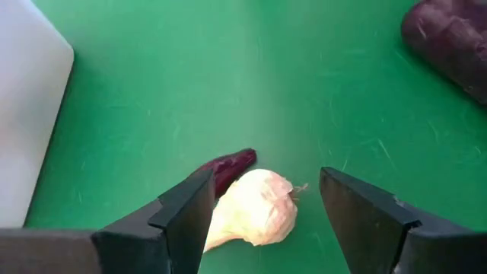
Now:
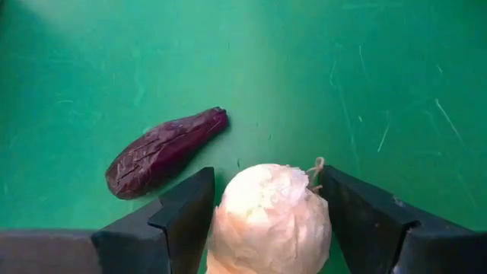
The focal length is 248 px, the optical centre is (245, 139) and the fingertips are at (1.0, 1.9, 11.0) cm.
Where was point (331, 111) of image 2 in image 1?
[312, 147]
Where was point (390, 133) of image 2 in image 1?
[349, 162]
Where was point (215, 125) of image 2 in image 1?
[247, 160]
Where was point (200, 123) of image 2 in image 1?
[239, 159]
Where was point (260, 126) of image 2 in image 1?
[273, 160]
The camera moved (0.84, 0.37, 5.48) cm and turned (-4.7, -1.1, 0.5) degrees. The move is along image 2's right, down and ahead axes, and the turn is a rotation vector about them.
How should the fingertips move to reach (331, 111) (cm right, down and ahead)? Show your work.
Same point in image 1: (312, 147)
Lens distortion: small
With the camera's turn undone = (312, 147) rotated by (4.7, 1.1, -0.5) degrees = (317, 126)
Disparity in y = 126 − 111 = 15 px
Pixels from centre = 126 − 139 = -13 px
Depth = (focal length × move down − pixels from centre × move ahead) / disparity = (248 × 0.37 − (-13) × 5.48) / 15 = (91.76 − (-71.24)) / 15 = 163 / 15 = 10.9 cm
Right of the camera = (x − centre x) × depth / focal length = (331 − 245) × 10.9 / 248 = 3.8 cm
Down from the camera = (y − centre y) × depth / focal length = (111 − 139) × 10.9 / 248 = -1.2 cm
Offset = (right, down, depth) − fingertips = (3.8, -1.2, 10.9) − (1.0, 1.9, 11.0) = (2.8, -3.1, -0.1) cm
Would the fingertips close on that exact spot? no
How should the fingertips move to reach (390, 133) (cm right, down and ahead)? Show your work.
Same point in image 1: (349, 162)
Lens distortion: small
With the camera's turn undone = (349, 162) rotated by (4.7, 1.1, -0.5) degrees = (354, 141)
Disparity in x = 354 − 390 = -36 px
Pixels from centre = 354 − 245 = 109 px
Depth = (focal length × move right − pixels from centre × move ahead) / disparity = (248 × 0.84 − 109 × 5.48) / (-36) = (208.32 − 597.32) / (-36) = -389 / (-36) = 10.8 cm
Right of the camera = (x − centre x) × depth / focal length = (390 − 245) × 10.8 / 248 = 6.3 cm
Down from the camera = (y − centre y) × depth / focal length = (133 − 139) × 10.8 / 248 = -0.3 cm
Offset = (right, down, depth) − fingertips = (6.3, -0.3, 10.8) − (1.0, 1.9, 11.0) = (5.3, -2.2, -0.2) cm
Would the fingertips close on that exact spot? no
